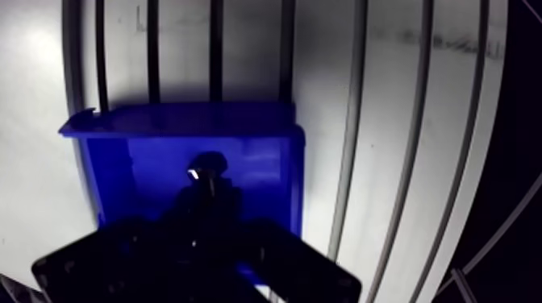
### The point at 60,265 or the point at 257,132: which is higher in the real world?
the point at 60,265

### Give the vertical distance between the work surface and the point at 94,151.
about 3.1 cm

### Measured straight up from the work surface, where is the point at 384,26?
about 0.0 cm

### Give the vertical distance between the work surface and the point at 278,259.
about 12.8 cm

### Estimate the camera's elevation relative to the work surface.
about 21.6 cm

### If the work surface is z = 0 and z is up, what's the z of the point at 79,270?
about 14.9 cm

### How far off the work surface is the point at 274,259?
about 12.6 cm

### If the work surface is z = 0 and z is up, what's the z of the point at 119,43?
about 0.0 cm

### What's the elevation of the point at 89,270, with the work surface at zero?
about 14.6 cm

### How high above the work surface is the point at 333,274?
about 13.9 cm

